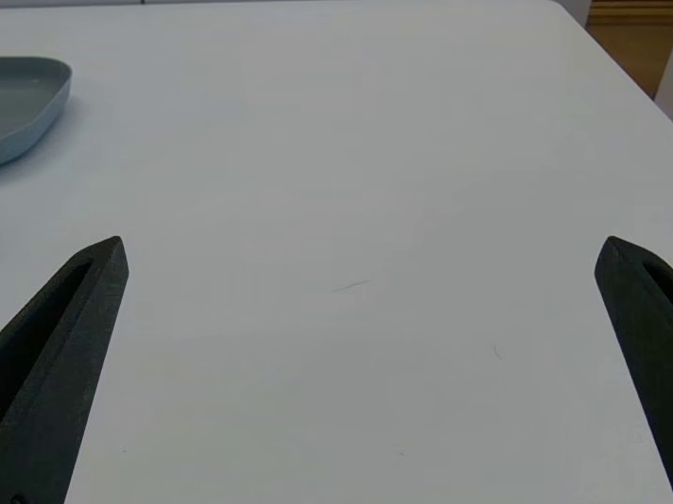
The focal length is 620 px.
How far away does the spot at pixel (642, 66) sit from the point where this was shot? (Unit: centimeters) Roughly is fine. The depth is 230 centimetres.
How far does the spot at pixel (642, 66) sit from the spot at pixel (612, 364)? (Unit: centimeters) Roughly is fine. About 233 centimetres apart.
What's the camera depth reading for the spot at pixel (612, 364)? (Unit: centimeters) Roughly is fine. Its depth is about 30 centimetres.
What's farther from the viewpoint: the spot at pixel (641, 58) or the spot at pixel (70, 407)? The spot at pixel (641, 58).
